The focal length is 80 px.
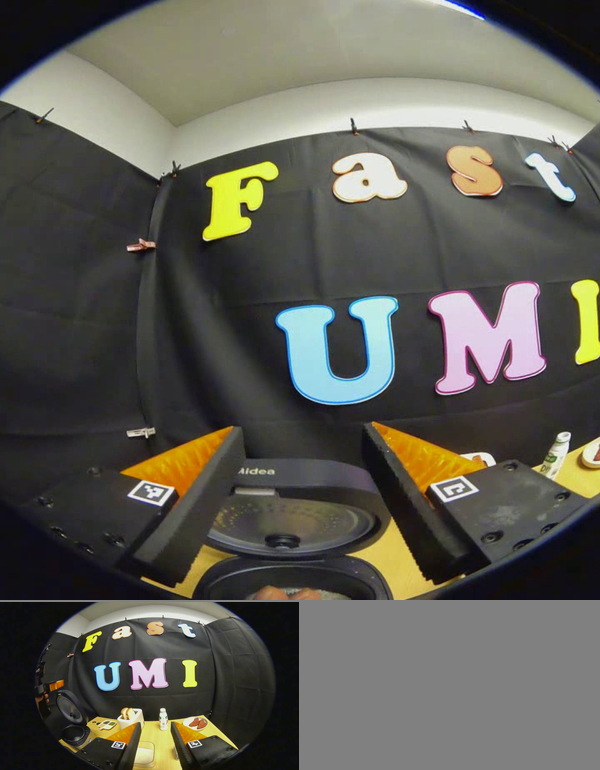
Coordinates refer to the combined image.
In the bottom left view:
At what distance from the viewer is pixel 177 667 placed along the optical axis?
746 mm

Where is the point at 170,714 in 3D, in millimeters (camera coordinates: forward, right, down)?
(770, 215, 338)

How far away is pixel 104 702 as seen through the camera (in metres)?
0.77

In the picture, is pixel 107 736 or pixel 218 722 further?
pixel 218 722

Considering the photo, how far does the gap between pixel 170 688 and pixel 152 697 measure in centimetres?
19.6

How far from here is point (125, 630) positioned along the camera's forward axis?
73.4 centimetres

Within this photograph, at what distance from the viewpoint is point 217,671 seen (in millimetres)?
693

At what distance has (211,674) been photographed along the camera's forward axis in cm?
74.3

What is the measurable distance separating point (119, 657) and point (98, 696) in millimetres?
516

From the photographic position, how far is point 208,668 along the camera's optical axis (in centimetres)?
74.1

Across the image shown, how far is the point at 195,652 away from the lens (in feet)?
2.41

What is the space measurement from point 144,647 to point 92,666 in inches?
24.53

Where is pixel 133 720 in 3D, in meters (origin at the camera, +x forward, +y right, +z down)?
(0.461, -0.104, 0.248)

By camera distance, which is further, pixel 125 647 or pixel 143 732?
pixel 125 647

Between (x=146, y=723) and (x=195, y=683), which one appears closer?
(x=146, y=723)

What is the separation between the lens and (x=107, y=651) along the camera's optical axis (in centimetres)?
74.1

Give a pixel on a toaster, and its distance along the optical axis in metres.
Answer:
[130, 719], 0.483 metres

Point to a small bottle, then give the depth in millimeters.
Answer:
(163, 723), 515 millimeters

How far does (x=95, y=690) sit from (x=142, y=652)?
672mm
